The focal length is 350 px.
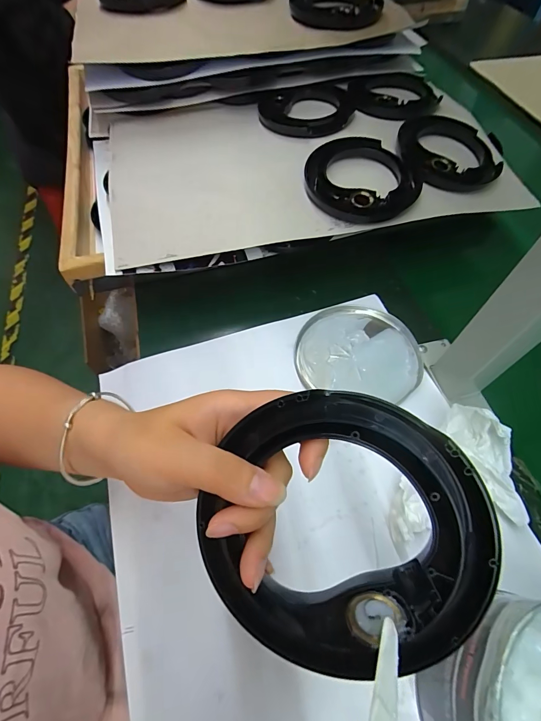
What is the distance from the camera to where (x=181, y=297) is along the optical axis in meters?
0.44

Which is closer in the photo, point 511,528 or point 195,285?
point 511,528

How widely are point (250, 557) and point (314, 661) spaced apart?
6.0 cm

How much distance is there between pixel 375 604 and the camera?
16.2 cm

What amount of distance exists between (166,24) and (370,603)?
0.75 metres

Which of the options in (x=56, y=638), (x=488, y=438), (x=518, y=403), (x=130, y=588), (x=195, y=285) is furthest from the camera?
(x=518, y=403)

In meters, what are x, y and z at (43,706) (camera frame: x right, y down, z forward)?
(-0.129, 0.196, 0.199)

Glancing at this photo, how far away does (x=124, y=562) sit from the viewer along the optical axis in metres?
0.29

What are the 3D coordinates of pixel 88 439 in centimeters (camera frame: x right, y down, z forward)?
(-11.0, 4.8, 21.3)

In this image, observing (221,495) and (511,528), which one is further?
(511,528)

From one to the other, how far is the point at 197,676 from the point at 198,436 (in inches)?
8.02

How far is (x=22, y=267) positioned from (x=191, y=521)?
5.381ft

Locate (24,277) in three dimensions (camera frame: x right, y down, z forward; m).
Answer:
(-1.041, -0.353, 1.487)

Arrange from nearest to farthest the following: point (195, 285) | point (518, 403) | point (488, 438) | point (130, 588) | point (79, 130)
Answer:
point (130, 588)
point (488, 438)
point (195, 285)
point (79, 130)
point (518, 403)

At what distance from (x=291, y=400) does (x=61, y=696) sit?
24.3cm

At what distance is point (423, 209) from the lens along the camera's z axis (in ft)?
1.31

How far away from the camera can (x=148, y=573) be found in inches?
11.20

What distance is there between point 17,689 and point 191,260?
341 millimetres

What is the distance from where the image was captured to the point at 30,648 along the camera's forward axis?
19.4 cm

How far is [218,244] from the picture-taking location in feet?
1.21

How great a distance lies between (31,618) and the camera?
0.20m

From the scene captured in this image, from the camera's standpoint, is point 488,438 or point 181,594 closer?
point 181,594

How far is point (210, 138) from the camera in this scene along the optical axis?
48.2 cm
